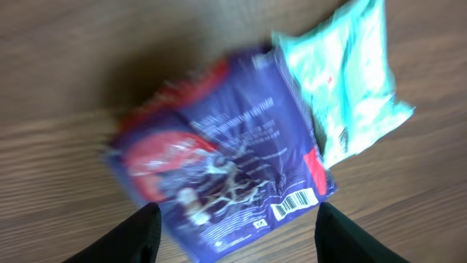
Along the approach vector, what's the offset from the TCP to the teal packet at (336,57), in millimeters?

92mm.

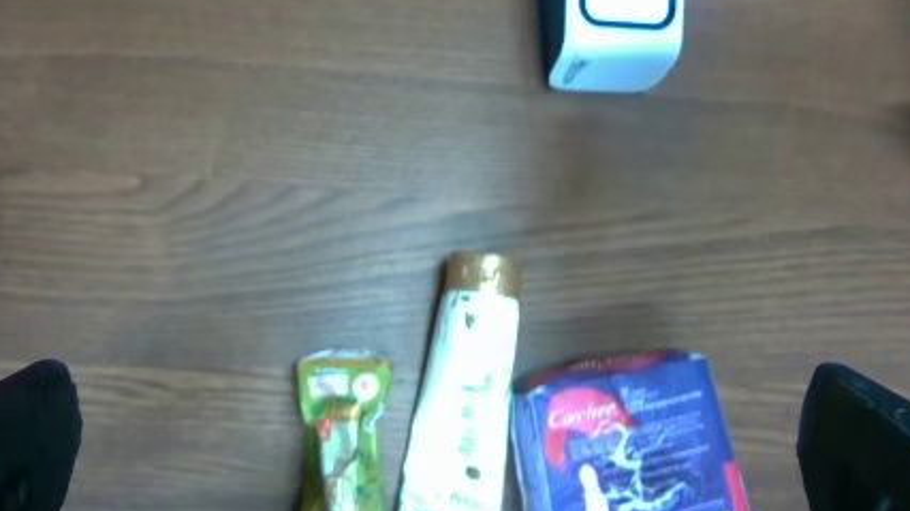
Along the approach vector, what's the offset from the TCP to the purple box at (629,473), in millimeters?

206mm.

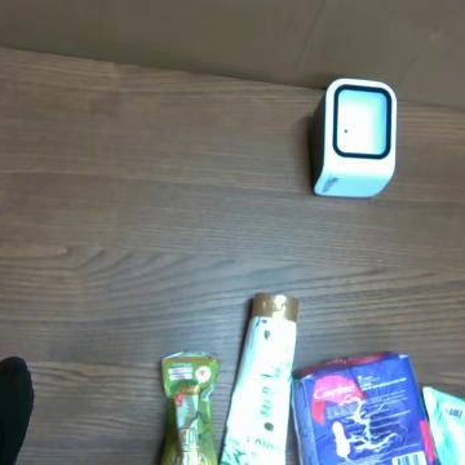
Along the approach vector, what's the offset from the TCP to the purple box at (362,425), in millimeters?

206mm.

